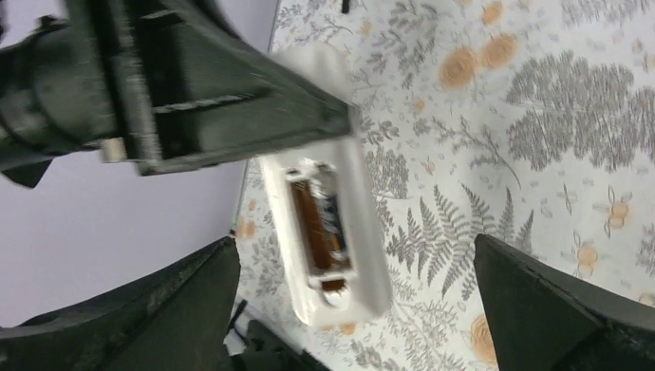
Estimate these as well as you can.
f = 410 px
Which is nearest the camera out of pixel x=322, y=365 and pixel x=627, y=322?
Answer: Pixel x=627, y=322 is the nearer one.
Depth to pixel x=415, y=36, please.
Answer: Approximately 42.3 cm.
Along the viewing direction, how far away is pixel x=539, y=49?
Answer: It's 31.3 cm away.
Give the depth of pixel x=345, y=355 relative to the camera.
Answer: I'd say 44.1 cm.
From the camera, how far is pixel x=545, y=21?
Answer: 31.3 cm.
